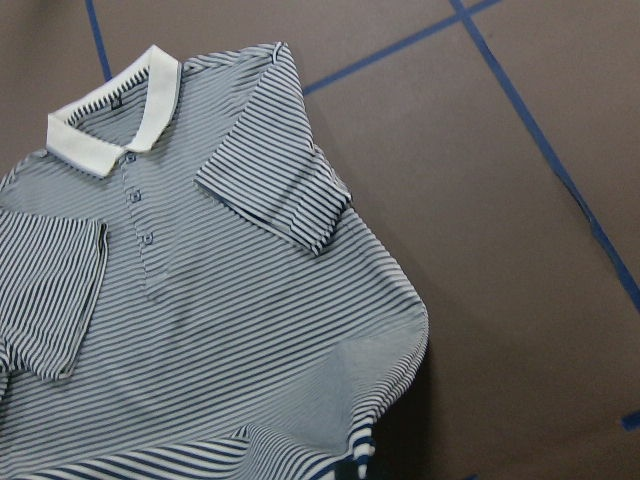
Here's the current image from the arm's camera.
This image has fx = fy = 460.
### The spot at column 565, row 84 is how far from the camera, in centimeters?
43.8 cm

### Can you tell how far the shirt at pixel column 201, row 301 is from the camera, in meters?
0.458 m

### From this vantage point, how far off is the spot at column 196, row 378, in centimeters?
43.7 cm

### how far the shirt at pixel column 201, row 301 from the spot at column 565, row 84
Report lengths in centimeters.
40.8 cm

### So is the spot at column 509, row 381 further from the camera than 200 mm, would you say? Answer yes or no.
Yes

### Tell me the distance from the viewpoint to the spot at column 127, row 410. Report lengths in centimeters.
44.5 cm

